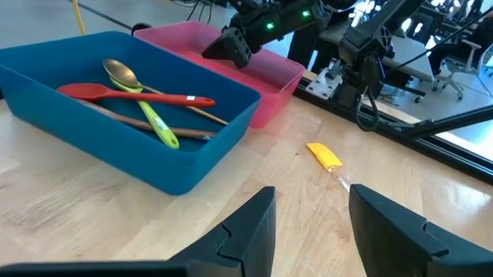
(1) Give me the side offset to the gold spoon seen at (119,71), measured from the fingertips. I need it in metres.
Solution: Left 0.247 m
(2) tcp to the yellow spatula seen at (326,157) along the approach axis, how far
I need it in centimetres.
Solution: Approx. 31.4 cm
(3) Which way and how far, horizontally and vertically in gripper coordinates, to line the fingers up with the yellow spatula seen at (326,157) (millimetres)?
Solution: Right 54 mm / down 116 mm
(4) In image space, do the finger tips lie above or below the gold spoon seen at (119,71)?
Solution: Below
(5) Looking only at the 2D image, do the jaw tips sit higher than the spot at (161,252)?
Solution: Yes
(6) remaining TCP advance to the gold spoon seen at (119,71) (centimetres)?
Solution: Approx. 33.5 cm
